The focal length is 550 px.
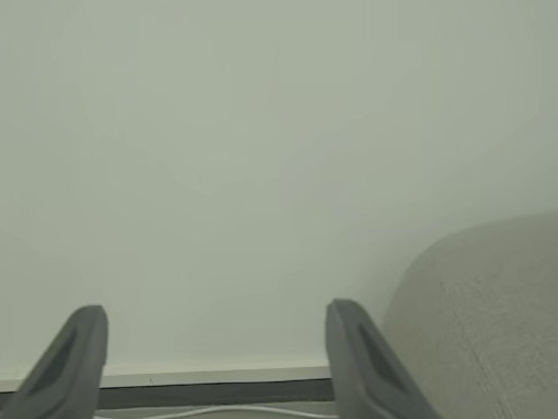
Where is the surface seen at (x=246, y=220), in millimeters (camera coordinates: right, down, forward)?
(-41, 13, 663)

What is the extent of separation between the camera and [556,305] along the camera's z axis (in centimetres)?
36.9

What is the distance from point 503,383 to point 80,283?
54.3cm

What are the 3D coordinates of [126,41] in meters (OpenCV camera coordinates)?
(-0.159, -0.173, 0.567)

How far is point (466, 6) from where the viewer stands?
1.841 ft

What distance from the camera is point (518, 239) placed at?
1.510 feet

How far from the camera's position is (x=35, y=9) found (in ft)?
1.805

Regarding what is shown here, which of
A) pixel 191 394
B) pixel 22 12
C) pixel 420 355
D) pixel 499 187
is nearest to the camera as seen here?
pixel 420 355

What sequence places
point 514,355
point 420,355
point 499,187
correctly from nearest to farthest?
point 514,355, point 420,355, point 499,187

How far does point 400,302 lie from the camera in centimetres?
51.2

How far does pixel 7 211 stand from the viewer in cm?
64.8

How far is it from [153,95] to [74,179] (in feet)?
0.471

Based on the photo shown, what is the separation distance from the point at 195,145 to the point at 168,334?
0.282 meters

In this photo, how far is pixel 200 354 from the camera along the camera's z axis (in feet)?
2.496

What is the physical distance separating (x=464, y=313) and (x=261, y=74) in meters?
0.319

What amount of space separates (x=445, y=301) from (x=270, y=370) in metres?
0.400

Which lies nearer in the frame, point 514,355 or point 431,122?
point 514,355

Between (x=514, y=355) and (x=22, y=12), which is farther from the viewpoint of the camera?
(x=22, y=12)

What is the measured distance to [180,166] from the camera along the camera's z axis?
629 mm

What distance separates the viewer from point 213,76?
58.5 cm

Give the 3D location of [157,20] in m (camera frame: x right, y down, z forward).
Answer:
(-0.125, -0.190, 0.560)

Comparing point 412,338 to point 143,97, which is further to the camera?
point 143,97

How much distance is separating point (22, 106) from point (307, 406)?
21.74 inches
